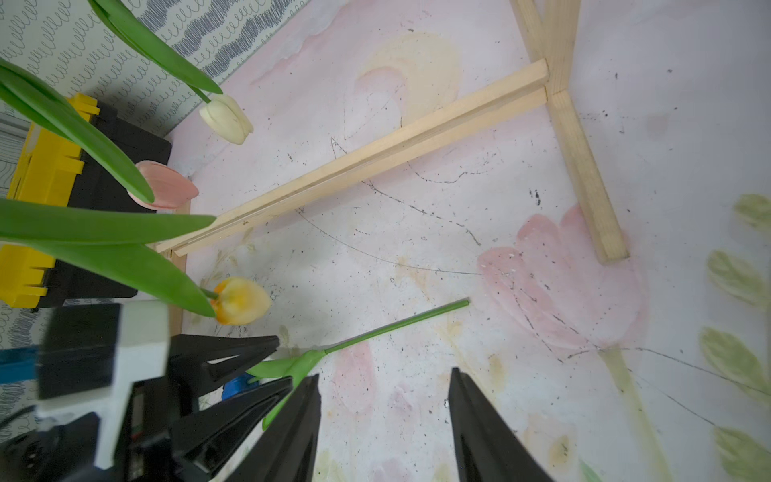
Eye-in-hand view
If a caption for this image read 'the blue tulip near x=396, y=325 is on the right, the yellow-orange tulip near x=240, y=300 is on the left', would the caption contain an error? no
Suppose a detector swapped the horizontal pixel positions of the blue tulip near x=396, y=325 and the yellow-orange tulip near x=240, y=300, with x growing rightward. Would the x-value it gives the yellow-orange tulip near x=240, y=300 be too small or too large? too large
